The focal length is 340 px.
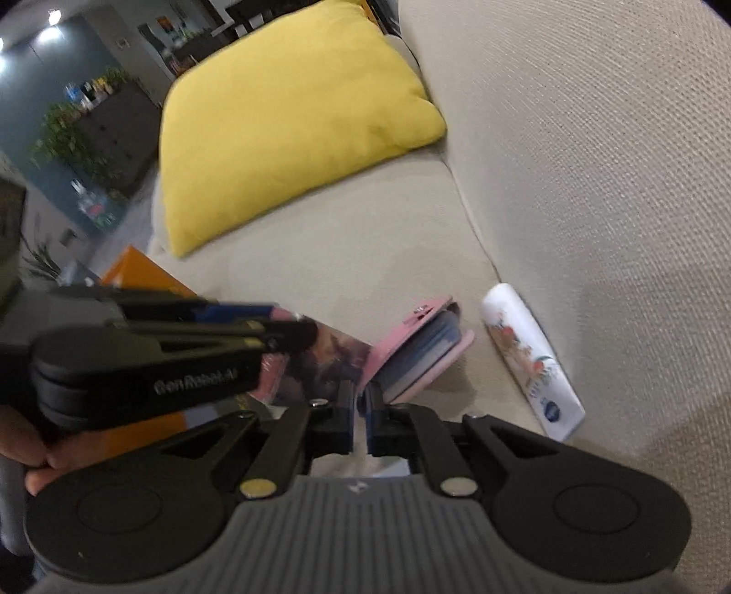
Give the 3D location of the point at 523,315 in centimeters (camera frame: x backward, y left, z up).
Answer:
(-20.1, -10.5, -0.4)

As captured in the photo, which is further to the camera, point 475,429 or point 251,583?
point 475,429

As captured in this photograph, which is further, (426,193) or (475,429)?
(426,193)

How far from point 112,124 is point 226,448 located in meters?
3.517

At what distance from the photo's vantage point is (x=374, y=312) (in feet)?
0.946

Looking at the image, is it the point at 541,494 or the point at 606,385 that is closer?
the point at 541,494

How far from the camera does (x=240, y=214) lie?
434mm

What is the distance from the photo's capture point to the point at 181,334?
12.9 centimetres

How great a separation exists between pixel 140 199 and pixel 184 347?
282.7 cm

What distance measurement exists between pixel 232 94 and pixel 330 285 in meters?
0.339

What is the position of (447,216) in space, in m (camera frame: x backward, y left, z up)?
(-0.326, -0.088, 0.094)

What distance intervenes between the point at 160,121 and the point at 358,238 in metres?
3.758

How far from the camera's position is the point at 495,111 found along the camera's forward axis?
0.208 metres

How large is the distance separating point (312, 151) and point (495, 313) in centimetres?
28.9

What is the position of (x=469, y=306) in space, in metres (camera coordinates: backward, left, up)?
(-0.266, -0.089, 0.001)

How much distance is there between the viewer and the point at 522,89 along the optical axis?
16.2cm

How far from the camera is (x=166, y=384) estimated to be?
108 mm

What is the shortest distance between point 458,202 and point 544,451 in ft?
1.015

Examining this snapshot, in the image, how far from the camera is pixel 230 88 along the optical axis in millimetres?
398

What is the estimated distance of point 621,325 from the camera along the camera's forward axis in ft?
0.379

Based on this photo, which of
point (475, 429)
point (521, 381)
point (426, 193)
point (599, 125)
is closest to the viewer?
point (475, 429)

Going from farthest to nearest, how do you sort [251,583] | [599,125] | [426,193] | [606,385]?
[426,193], [606,385], [599,125], [251,583]

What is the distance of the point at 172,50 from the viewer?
2.962 metres
